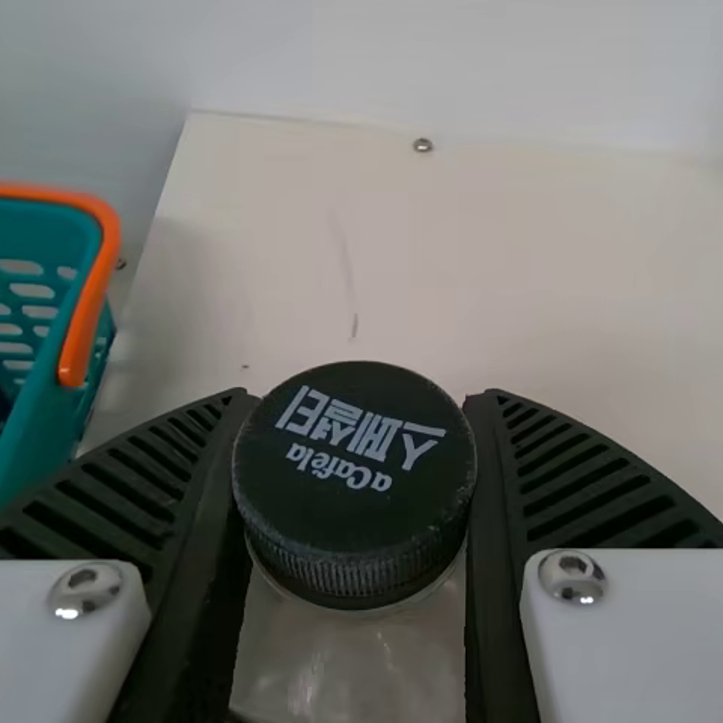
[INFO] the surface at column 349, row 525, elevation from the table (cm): 18.0
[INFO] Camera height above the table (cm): 26.9
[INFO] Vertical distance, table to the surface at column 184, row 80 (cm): 2.1
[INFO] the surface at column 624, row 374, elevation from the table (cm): 0.0
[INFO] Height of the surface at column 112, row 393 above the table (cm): 0.0
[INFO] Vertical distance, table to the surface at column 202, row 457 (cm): 17.2
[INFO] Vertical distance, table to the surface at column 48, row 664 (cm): 20.0
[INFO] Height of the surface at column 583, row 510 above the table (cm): 18.7
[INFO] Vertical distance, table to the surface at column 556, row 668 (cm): 20.5
